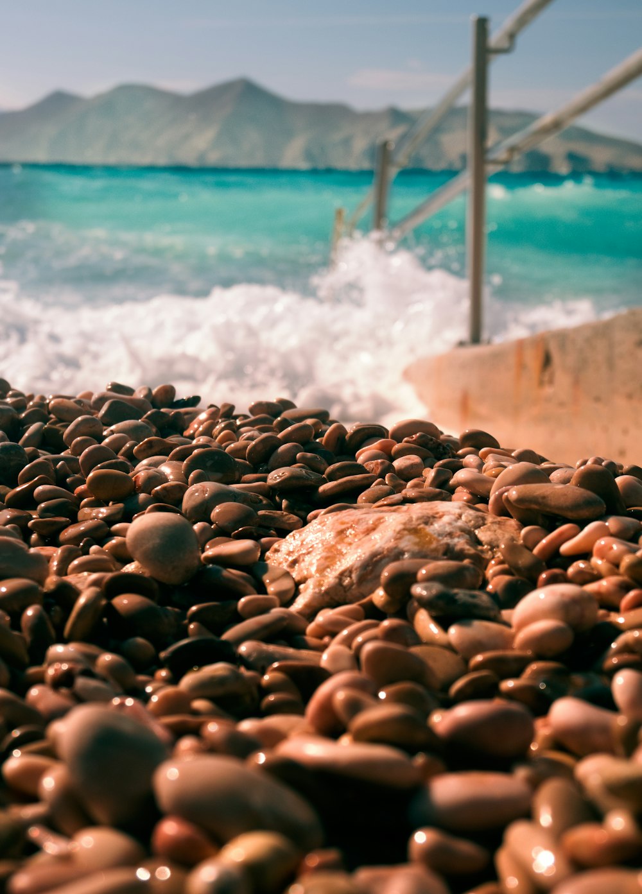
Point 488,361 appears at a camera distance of 3.48 m.
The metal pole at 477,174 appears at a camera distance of 3.73 m.
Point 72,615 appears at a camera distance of 2.07 m.
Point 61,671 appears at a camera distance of 1.94 m.
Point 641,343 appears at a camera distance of 2.91 m.
